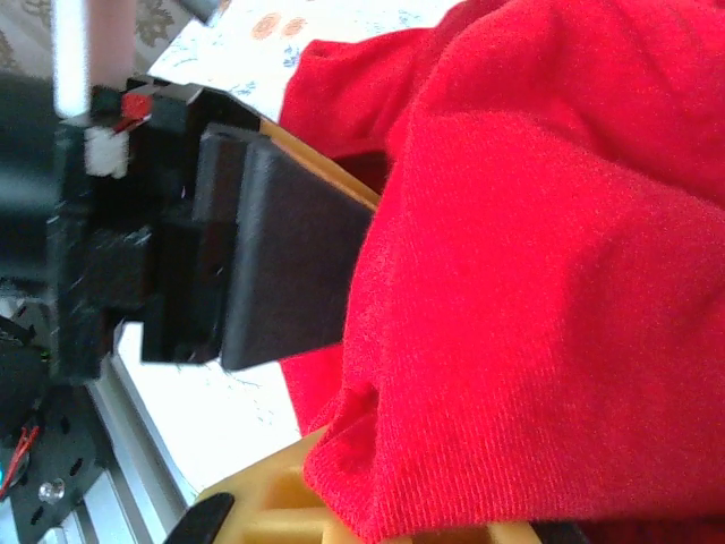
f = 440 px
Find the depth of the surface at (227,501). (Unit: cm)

6

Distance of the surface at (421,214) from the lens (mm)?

71

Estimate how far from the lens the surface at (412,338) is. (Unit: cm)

6

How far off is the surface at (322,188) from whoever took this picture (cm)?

10

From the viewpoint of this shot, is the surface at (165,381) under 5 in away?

Nope

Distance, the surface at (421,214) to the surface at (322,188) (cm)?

4

